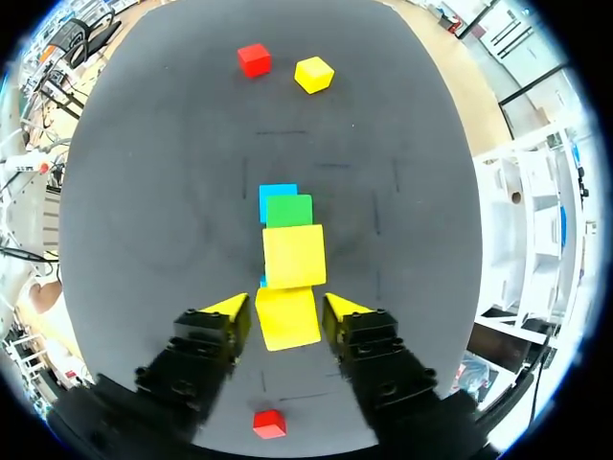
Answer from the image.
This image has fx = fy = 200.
Input: What depth does the camera see the stacked yellow cube seen at (294, 255) at (millimeters)? Leave out the unit.
Output: 98
Input: how far apart the stacked yellow cube seen at (294, 255) and the small yellow cube seen at (288, 320)
Use millimeters. Leave out the unit.
Output: 35
Input: distance the spot at (315, 185) and the spot at (192, 256)
Use millimeters. Leave out the unit.
Output: 139
Input: please estimate depth for the small yellow cube seen at (288, 320)
Use millimeters. Leave out the unit.
Output: 96
Input: From the camera, how far is the spot at (240, 214) (millimeters)? Leave out the unit.
Output: 185
Input: Please report the distance between the lens and the spot at (315, 185). Use millimeters. Leave out the unit.
Output: 193
